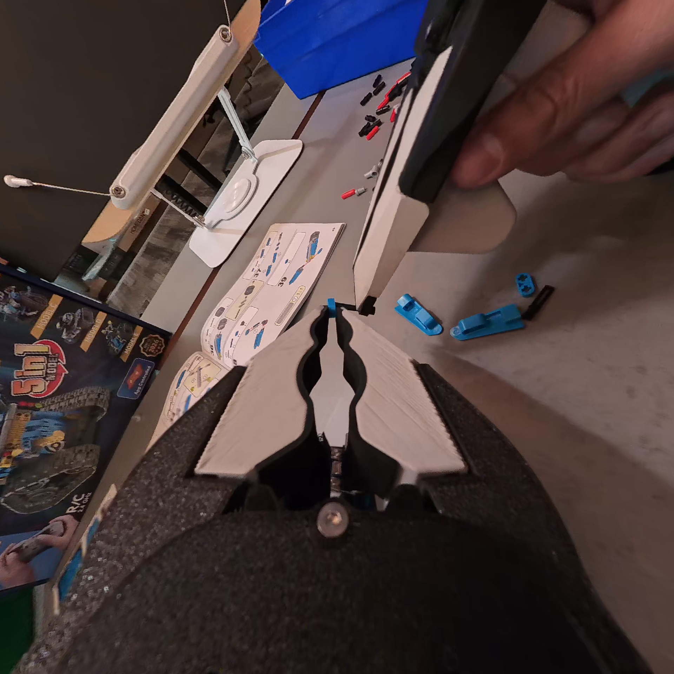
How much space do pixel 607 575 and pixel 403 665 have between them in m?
0.131

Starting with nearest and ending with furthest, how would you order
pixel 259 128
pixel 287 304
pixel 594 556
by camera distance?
pixel 594 556
pixel 287 304
pixel 259 128

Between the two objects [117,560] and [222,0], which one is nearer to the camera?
[117,560]

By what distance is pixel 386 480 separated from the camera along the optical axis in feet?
0.231

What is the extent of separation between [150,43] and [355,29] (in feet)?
0.725

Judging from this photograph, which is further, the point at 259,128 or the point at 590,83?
the point at 259,128

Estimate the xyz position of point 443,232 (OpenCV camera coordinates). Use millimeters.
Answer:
(46, -45, 120)

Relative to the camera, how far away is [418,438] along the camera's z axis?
0.233 ft

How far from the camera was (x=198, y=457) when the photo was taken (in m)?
0.066

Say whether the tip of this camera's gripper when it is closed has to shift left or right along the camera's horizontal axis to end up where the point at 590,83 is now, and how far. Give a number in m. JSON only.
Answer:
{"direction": "right", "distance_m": 0.075}

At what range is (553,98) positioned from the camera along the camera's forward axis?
0.283ft

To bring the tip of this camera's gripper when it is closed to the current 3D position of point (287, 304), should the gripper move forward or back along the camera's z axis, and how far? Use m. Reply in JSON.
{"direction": "forward", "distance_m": 0.123}

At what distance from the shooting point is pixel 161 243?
9.579ft

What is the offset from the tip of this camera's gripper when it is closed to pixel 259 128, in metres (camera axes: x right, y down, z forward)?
(-0.148, -0.382, 0.385)

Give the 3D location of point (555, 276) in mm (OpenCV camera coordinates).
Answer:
(124, -34, 161)

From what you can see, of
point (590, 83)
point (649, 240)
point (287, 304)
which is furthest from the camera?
point (287, 304)

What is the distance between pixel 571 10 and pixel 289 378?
5.97 inches

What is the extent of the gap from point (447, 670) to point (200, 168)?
7.001ft

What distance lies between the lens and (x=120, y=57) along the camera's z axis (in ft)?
0.886

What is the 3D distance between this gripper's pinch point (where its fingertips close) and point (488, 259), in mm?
112

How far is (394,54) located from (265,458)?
1.514ft

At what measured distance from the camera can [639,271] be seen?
5.54 inches

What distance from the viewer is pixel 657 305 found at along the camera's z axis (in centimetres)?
13.2

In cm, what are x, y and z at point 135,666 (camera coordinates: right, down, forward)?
(-2.6, 4.3, 3.7)

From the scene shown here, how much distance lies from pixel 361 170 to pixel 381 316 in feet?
0.605

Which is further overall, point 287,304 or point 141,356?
point 141,356

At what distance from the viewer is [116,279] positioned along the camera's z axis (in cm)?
325.9
